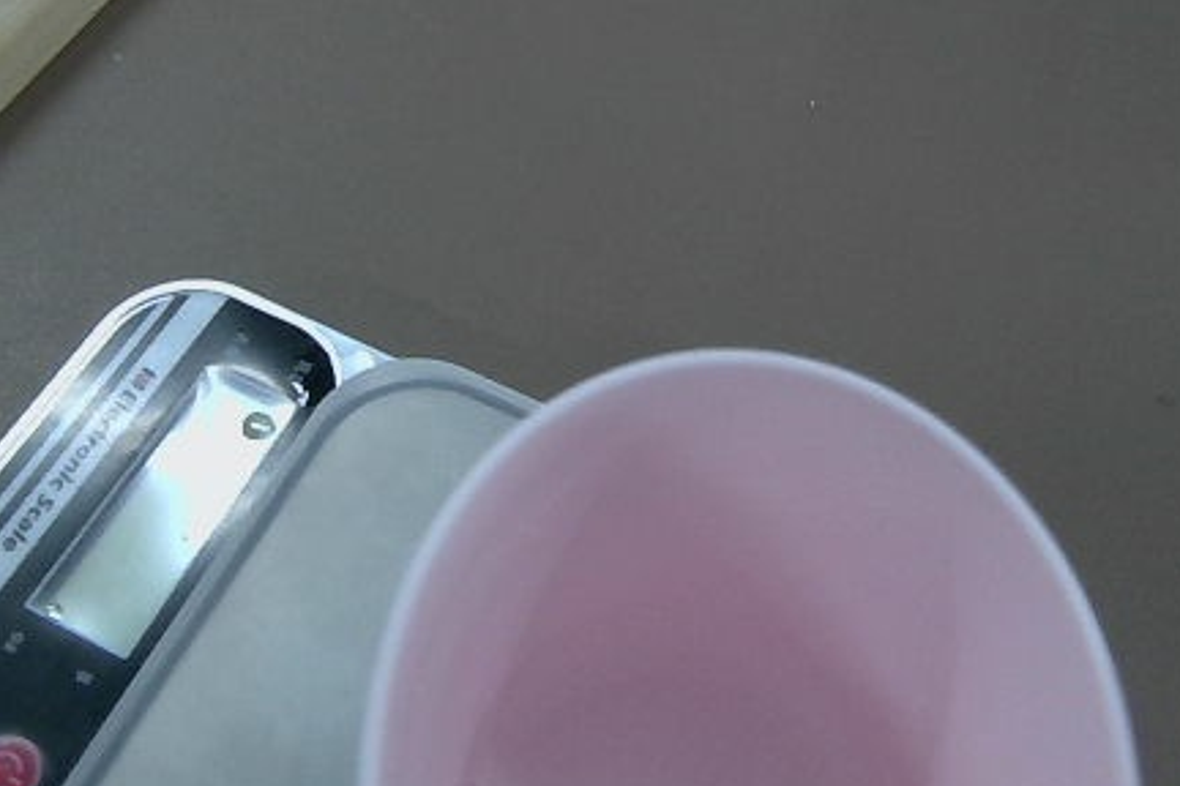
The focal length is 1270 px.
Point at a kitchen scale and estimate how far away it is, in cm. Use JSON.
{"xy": [105, 675], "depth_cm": 21.3}
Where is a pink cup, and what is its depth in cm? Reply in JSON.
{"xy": [730, 629], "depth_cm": 17.1}
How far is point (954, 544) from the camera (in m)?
0.147
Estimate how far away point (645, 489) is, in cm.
15.5
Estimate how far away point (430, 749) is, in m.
0.152
